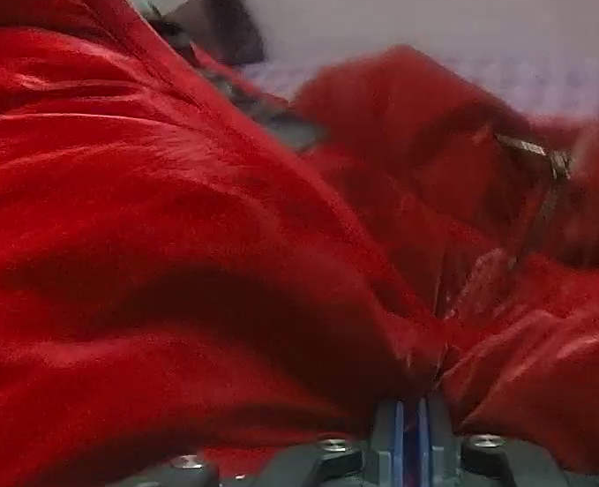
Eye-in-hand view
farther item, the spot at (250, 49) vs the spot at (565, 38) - the spot at (250, 49)
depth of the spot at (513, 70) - 465 millimetres
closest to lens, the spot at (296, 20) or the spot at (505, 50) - the spot at (505, 50)
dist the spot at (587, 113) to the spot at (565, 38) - 90 millimetres
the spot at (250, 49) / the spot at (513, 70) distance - 297 millimetres
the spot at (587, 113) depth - 390 millimetres
